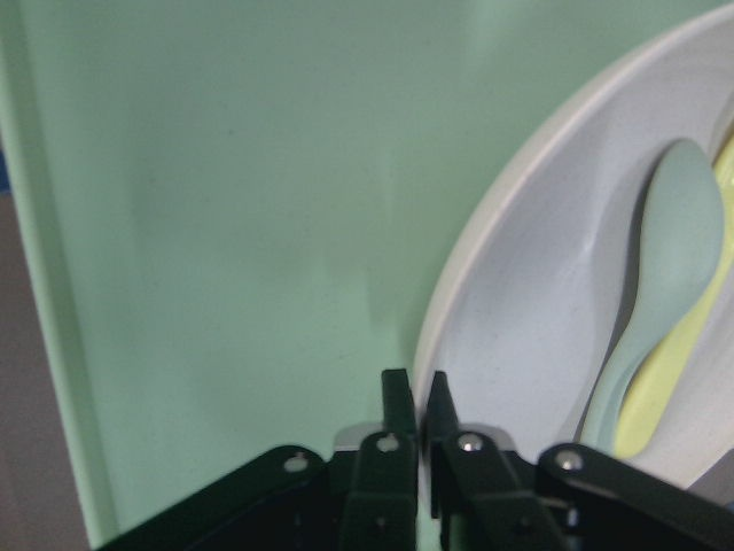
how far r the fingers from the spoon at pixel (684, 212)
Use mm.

105 mm

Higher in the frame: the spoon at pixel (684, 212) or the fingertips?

the spoon at pixel (684, 212)

